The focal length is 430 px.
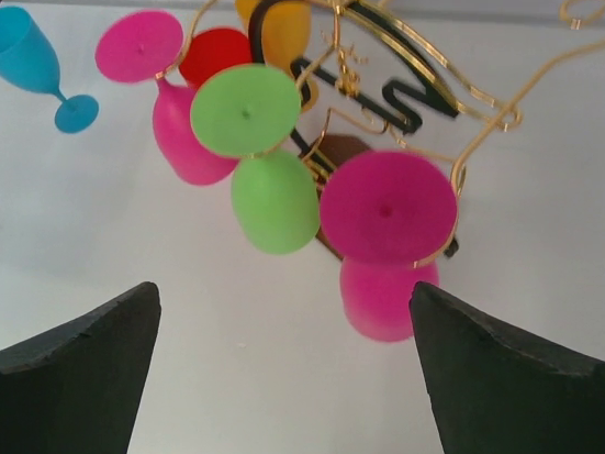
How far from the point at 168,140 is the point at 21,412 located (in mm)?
375

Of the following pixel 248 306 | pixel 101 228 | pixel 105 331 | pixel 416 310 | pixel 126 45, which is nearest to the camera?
pixel 105 331

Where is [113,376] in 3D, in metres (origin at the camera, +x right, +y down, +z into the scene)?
(-0.048, 0.038, 0.106)

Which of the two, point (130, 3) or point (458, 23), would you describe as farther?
point (130, 3)

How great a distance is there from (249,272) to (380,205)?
1.043 ft

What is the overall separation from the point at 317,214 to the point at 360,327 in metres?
0.11

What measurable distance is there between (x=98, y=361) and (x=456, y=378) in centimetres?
8.8

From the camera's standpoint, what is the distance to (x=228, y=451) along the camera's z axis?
45.5 cm

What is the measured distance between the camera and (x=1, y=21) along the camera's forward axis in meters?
0.54

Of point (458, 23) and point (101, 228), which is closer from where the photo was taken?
point (101, 228)

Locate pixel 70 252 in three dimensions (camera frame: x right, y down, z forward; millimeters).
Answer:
(-319, 35, 576)

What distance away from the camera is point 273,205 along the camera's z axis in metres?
0.36

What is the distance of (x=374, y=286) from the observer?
30.8 cm

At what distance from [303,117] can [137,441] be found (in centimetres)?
46.5

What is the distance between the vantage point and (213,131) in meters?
0.28

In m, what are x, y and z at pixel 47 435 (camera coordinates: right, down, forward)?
(-0.047, 0.039, 0.076)

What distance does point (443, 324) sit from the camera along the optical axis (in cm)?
11.9

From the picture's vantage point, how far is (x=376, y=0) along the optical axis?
689mm

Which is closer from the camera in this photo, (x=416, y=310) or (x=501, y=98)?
(x=416, y=310)

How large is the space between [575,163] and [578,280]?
0.15 m

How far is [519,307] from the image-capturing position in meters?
0.48

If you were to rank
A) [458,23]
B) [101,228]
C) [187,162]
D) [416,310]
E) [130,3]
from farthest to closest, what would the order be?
1. [130,3]
2. [458,23]
3. [101,228]
4. [187,162]
5. [416,310]

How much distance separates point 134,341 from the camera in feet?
0.39
